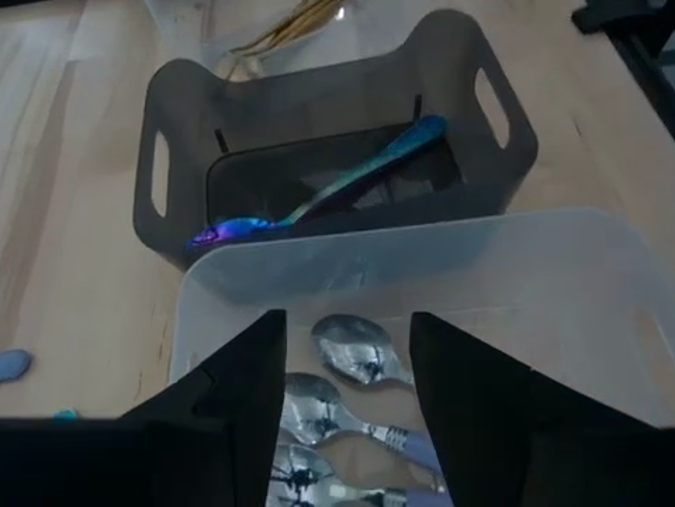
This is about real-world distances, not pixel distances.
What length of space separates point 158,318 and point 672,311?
0.296 metres

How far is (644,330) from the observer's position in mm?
253

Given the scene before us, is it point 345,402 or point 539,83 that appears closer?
point 345,402

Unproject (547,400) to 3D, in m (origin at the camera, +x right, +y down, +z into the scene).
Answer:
(0.030, 0.021, 0.066)

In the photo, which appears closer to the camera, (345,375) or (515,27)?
(345,375)

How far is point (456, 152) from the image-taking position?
319 mm

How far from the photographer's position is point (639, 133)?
321 mm

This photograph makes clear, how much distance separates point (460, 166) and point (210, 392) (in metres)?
0.280

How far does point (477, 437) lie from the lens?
76 mm

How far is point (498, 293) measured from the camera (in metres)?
0.268

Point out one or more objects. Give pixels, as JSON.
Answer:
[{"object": "clear tray", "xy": [564, 282]}]

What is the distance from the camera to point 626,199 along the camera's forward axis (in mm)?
295

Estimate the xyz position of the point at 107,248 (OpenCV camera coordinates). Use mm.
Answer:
(-161, -3, 309)

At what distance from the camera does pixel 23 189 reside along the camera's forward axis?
34.5 cm

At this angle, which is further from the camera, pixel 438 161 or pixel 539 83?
pixel 539 83

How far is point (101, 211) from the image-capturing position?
1.069 ft

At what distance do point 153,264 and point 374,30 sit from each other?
0.909 ft

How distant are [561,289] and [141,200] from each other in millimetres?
236
